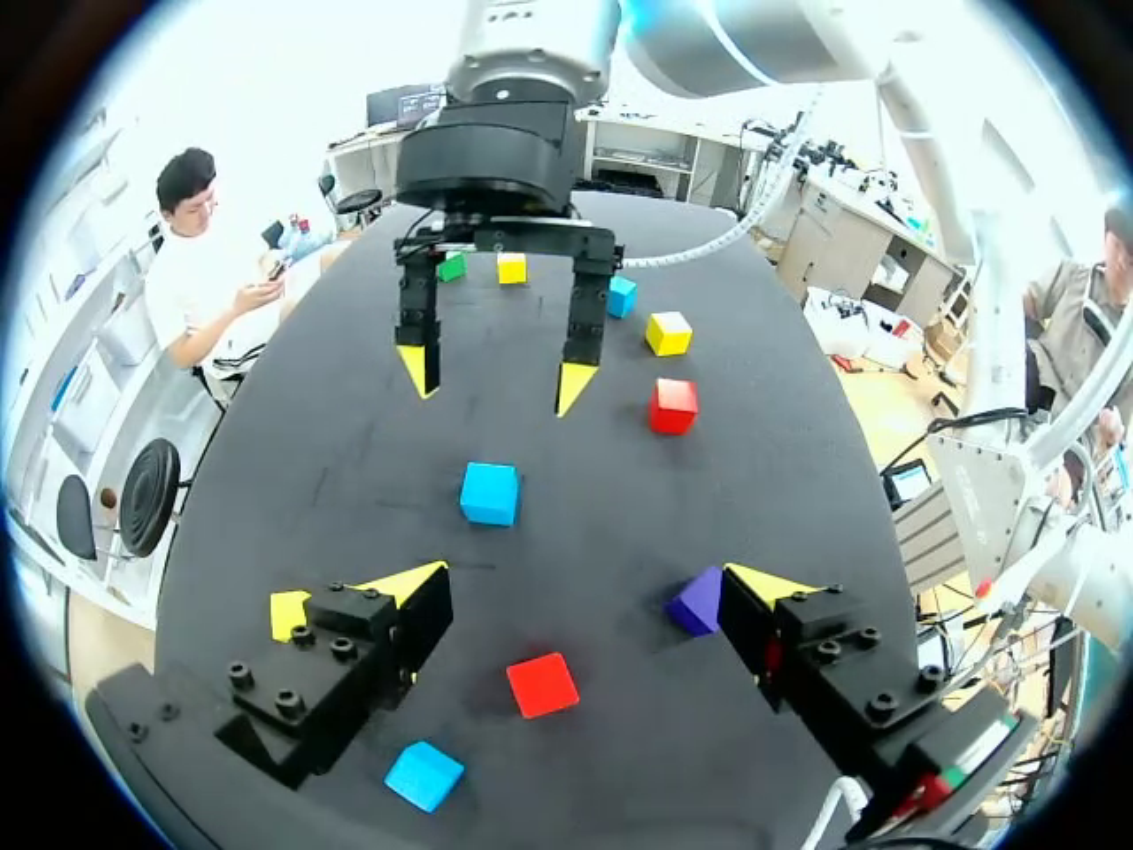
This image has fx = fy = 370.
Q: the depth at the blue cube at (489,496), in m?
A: approx. 0.217 m
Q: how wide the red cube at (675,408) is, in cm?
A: approx. 3.7 cm
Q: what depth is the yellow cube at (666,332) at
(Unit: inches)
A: approx. 12.6 in
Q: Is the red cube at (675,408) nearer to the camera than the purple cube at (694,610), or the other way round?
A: the purple cube
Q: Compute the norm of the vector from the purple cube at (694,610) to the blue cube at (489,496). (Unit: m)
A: approx. 0.137 m
